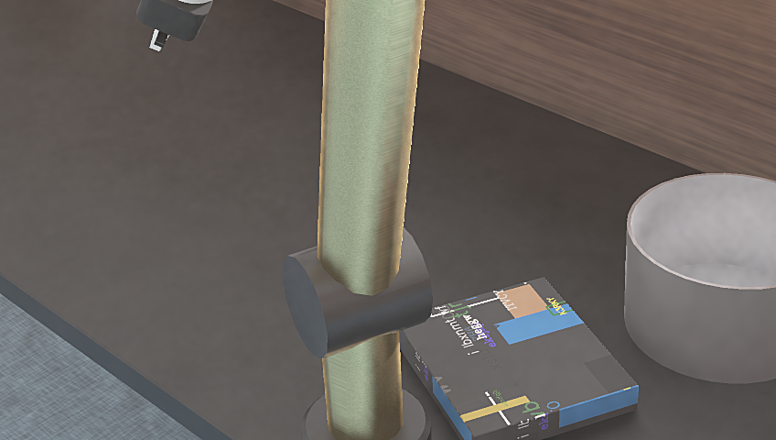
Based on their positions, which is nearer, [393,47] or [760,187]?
[393,47]

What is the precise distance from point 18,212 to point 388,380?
0.541 meters

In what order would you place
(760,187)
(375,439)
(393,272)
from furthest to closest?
(760,187) > (375,439) > (393,272)

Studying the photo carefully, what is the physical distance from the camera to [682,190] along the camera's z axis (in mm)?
1191

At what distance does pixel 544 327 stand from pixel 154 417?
1.107 metres

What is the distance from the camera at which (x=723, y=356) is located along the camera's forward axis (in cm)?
109.0

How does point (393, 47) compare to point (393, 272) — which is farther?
point (393, 272)

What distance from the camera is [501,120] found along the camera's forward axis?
4.849 ft

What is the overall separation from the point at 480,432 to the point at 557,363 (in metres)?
0.101

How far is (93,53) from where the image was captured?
1657 millimetres

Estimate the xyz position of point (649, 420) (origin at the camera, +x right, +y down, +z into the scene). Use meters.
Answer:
(0.203, 0.155, 1.072)

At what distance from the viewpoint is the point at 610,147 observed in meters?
1.422

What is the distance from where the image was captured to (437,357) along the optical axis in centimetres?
110.6

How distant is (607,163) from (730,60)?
17.0 cm

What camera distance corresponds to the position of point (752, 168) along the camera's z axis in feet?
4.780

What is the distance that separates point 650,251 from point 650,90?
0.356m

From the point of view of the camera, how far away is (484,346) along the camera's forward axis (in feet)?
3.660

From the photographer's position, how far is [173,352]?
116.8 cm

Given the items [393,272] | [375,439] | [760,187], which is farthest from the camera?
[760,187]

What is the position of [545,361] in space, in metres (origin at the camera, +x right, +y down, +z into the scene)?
(0.125, 0.112, 1.097)

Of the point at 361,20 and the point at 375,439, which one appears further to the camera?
the point at 375,439

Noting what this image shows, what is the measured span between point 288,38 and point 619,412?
29.90 inches

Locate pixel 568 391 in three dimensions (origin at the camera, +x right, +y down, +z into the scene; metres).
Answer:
(0.140, 0.132, 1.065)
